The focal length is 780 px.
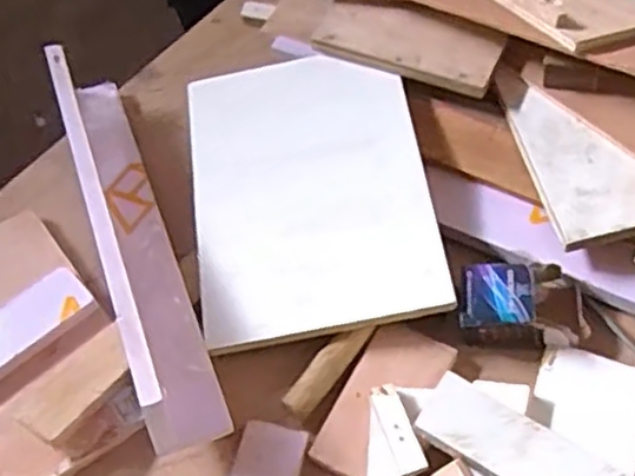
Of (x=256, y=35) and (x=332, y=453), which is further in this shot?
(x=256, y=35)

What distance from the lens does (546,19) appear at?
0.857 meters

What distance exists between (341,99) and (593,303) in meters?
0.356

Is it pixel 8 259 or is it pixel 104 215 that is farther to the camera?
pixel 8 259

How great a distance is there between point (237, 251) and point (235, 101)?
195 millimetres

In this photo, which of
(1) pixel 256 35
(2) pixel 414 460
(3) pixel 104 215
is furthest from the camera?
(1) pixel 256 35

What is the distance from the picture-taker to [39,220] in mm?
894

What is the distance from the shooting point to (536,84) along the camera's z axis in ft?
2.979

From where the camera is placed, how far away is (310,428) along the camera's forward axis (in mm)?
727

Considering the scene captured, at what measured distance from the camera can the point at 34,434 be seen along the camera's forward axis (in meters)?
0.705

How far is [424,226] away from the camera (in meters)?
0.813

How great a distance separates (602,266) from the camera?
0.814 meters

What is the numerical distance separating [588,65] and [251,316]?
449 mm

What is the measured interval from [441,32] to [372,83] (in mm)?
110

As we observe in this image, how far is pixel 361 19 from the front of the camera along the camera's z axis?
3.147 ft

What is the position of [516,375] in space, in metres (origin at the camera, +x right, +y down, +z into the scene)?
(0.200, 0.138, 0.775)

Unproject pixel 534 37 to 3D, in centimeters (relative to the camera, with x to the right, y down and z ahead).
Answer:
(23.9, -22.1, 87.0)

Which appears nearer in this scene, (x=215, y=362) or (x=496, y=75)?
(x=215, y=362)

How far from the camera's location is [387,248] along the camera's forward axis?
0.798 meters

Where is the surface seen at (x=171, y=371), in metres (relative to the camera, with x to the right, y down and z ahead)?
(-0.138, 0.127, 0.737)

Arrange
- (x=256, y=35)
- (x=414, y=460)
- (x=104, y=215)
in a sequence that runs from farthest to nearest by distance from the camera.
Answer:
(x=256, y=35), (x=104, y=215), (x=414, y=460)

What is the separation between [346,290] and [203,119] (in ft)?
0.958

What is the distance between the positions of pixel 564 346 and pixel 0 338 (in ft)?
1.823
